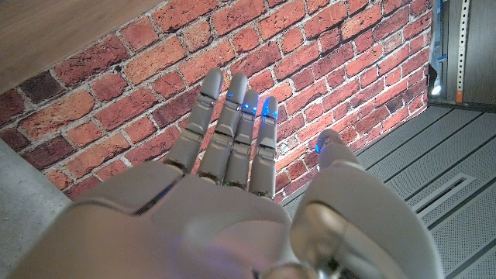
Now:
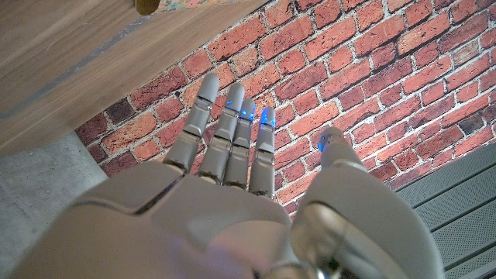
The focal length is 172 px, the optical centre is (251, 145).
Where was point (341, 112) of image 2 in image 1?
[294, 93]
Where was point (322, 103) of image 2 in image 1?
[276, 83]
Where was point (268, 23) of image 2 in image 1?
out of view
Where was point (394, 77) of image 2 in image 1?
[338, 61]
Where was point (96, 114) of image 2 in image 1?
[5, 90]
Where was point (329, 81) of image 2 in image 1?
[283, 62]
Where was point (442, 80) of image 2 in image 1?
[376, 65]
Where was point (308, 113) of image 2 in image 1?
[264, 93]
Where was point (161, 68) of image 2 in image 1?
[93, 36]
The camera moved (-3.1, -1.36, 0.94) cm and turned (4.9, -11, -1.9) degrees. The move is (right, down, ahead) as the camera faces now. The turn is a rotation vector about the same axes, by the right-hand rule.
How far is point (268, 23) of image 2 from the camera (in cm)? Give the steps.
Same point in image 1: out of view, so can't triangulate
Estimated depth ≈ 53.5 cm
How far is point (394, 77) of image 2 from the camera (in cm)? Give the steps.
Same point in image 1: (338, 61)
Lens distortion: small, but non-square pixels can throw off triangulation
Estimated depth ≈ 61.1 cm
